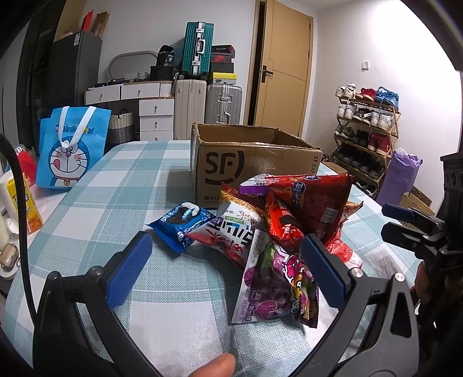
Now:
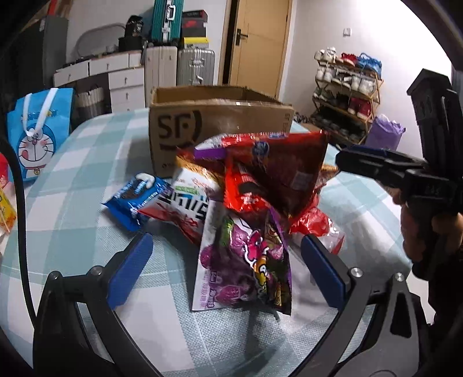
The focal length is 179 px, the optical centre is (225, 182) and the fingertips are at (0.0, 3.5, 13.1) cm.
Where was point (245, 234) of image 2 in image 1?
[282, 258]
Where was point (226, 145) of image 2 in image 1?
[268, 183]
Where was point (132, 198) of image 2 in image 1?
[179, 223]
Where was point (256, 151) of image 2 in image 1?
[295, 190]
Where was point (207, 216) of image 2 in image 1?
[253, 242]
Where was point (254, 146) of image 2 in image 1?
[293, 186]
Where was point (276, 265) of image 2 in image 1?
[307, 283]
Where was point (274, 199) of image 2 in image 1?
[306, 231]
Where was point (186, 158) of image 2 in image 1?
[230, 193]
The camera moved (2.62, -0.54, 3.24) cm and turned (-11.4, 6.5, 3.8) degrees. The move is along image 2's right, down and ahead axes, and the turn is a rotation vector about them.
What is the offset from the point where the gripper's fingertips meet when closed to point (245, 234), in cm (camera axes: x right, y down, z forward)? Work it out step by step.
Same point in image 1: (282, 258)
Lens distortion: too large to triangulate
Depth ~ 13.3 cm
Right of the camera = (x - centre x) * depth / focal length = (245 - 225) * 13.3 / 179 = 1.5 cm
Down from the camera = (y - centre y) * depth / focal length = (234 - 182) * 13.3 / 179 = 3.9 cm
Offset = (right, down, depth) - fingertips = (1.5, 3.9, 13.3) - (0.0, 3.5, 13.1) = (1.5, 0.4, 0.2) cm
Between the fingers? yes
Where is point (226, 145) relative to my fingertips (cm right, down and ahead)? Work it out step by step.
Same point in image 1: (268, 183)
Lens distortion: too large to triangulate
Depth ~ 17.4 cm
Right of the camera = (x - centre x) * depth / focal length = (226 - 225) * 17.4 / 179 = 0.1 cm
Down from the camera = (y - centre y) * depth / focal length = (145 - 182) * 17.4 / 179 = -3.6 cm
Offset = (right, down, depth) - fingertips = (0.1, -3.6, 17.4) - (0.0, 3.5, 13.1) = (0.1, -7.1, 4.3) cm
Between the fingers? no
